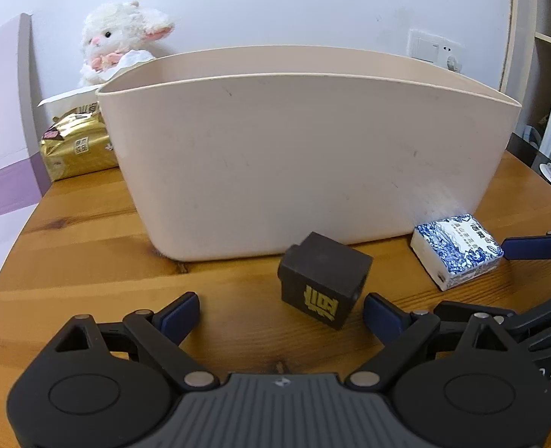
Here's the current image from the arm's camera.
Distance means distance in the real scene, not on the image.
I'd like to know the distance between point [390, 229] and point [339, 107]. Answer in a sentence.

The actual distance between point [390, 229] and point [339, 107] is close to 104 mm.

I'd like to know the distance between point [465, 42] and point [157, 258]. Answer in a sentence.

The actual distance between point [465, 42] and point [157, 258] is close to 820 mm.

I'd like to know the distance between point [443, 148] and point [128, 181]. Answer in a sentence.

The actual distance between point [443, 148] and point [128, 181] is close to 180 mm.

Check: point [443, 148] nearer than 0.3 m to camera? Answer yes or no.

Yes

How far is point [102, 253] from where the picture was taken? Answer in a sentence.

The camera sees point [102, 253] at a depth of 194 mm.

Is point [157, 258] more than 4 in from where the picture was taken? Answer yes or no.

Yes

